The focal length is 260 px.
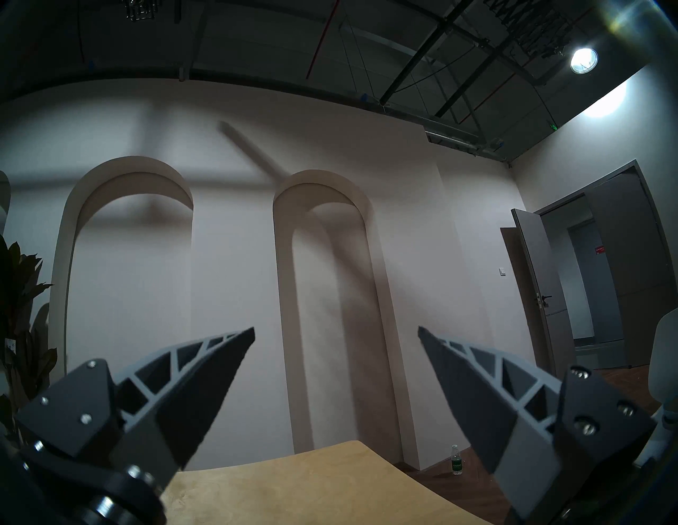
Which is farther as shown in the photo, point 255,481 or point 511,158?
point 511,158

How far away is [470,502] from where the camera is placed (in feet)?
3.436

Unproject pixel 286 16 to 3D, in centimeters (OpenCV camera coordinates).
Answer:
(-65.2, -325.5, 284.6)

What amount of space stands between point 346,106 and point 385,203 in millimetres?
1072

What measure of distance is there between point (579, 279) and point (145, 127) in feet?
21.136

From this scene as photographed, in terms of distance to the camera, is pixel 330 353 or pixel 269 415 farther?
pixel 330 353

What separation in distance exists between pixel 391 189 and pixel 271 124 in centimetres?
111.5

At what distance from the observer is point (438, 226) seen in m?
2.275

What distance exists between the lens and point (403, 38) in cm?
339.3

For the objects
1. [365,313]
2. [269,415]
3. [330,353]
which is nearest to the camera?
[269,415]

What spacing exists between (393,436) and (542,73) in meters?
5.532

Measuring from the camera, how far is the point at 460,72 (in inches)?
143.17

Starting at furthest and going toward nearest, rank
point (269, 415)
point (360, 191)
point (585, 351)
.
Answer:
point (585, 351) → point (360, 191) → point (269, 415)

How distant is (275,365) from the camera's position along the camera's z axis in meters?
1.424

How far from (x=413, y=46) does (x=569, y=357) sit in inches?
191.80

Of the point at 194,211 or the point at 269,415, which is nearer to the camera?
the point at 269,415

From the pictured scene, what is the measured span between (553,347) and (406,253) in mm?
2093

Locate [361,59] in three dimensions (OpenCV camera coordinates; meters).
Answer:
(0.395, -3.104, 3.568)

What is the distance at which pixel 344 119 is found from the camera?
7.427 feet

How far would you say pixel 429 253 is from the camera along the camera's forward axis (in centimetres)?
212.1

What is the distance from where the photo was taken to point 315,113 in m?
2.151

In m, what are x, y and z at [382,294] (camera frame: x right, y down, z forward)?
(0.352, 0.237, 1.952)

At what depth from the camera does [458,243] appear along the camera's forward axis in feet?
7.578
